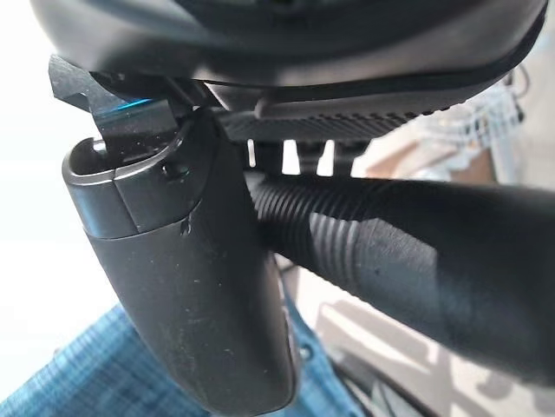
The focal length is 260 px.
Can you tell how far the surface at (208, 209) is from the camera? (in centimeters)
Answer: Close to 6.0 centimeters.
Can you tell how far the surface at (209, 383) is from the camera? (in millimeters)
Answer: It's about 78 millimeters away.
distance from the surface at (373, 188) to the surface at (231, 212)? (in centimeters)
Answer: Roughly 3.7 centimeters in a straight line.
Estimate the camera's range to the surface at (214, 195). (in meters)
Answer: 0.061 meters.
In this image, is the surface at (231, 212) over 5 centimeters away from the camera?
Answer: yes
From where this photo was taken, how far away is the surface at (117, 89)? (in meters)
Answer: I'd say 0.053 meters.
